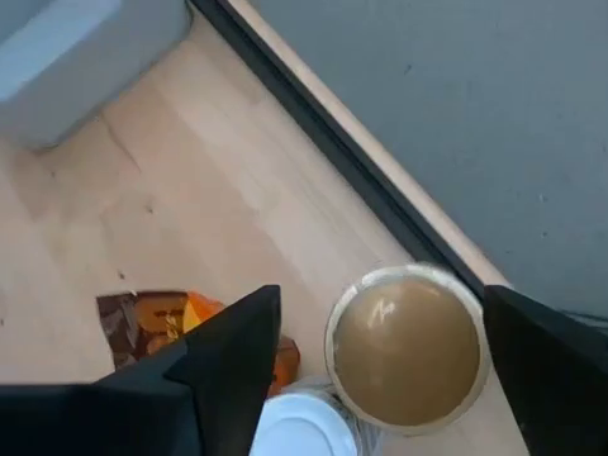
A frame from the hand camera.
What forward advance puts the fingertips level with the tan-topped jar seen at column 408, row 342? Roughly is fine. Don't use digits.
One inch.
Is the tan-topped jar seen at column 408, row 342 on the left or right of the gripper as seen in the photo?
Right.
